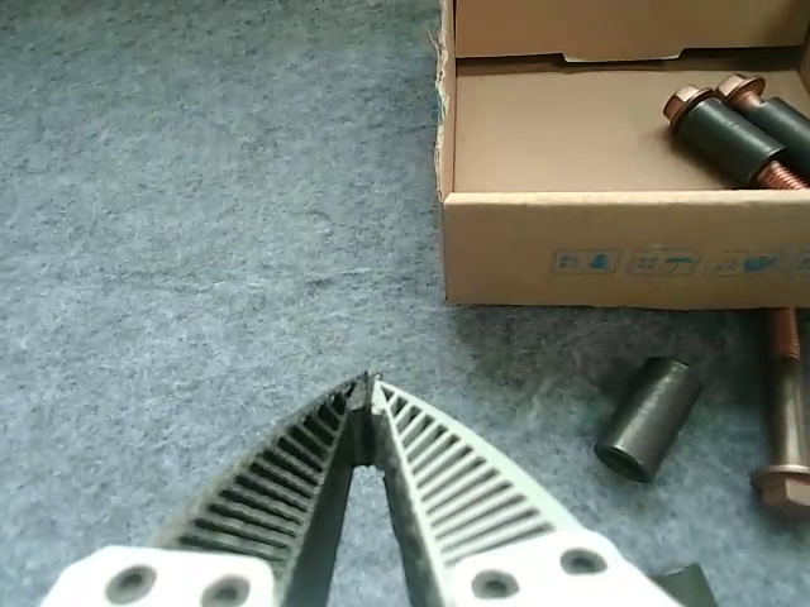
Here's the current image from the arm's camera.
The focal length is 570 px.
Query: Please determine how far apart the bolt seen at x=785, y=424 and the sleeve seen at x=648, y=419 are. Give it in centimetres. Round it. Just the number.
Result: 4
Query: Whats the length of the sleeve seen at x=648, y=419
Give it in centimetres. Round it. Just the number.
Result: 4
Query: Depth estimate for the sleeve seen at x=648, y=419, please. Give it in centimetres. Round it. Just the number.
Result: 16
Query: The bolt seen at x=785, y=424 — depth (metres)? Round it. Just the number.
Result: 0.17
